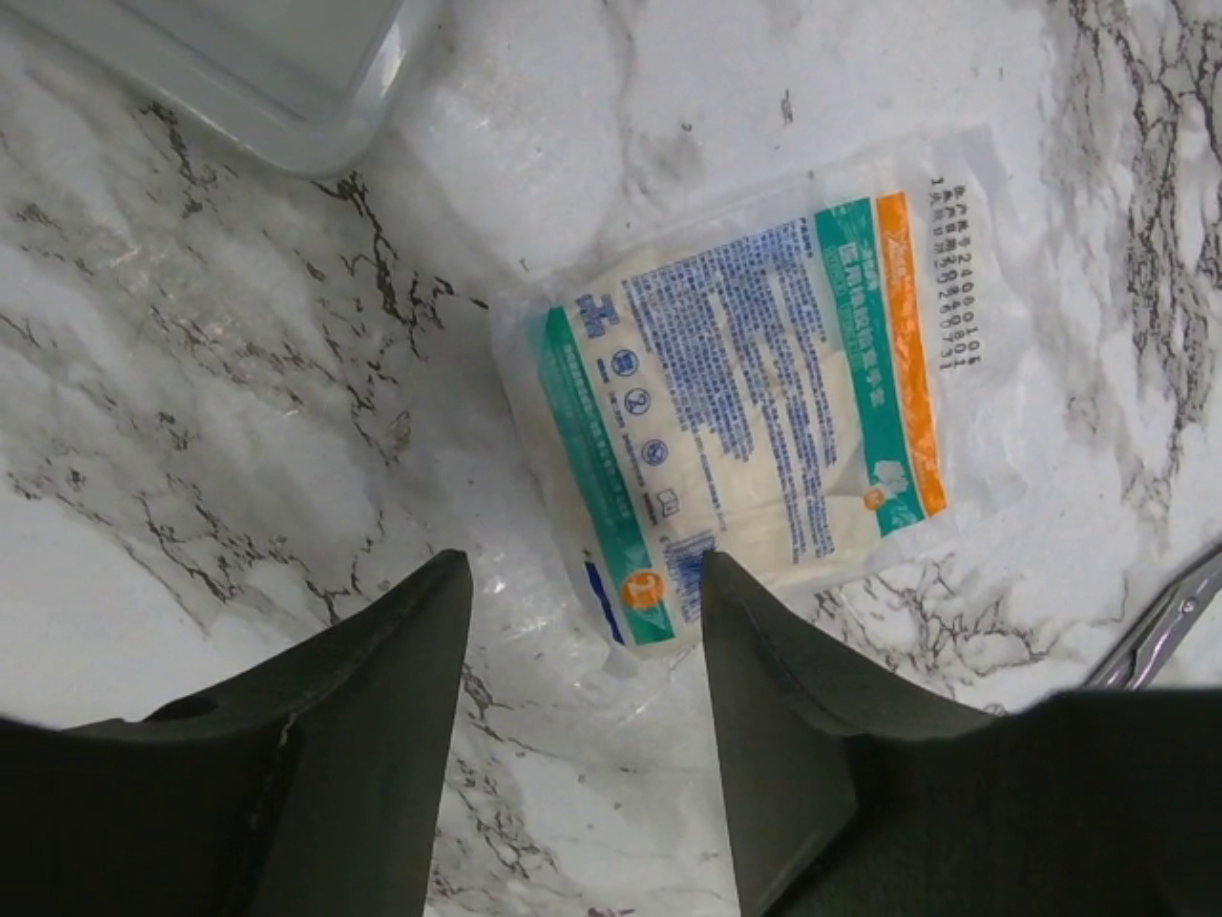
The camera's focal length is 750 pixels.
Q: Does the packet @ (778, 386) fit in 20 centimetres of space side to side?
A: Yes
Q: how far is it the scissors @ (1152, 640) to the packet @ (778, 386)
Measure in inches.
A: That's roughly 6.3 inches.
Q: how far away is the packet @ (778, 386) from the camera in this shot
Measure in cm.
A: The camera is 16.6 centimetres from the packet @ (778, 386).
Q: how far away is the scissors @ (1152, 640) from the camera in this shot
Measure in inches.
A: Close to 9.0 inches.
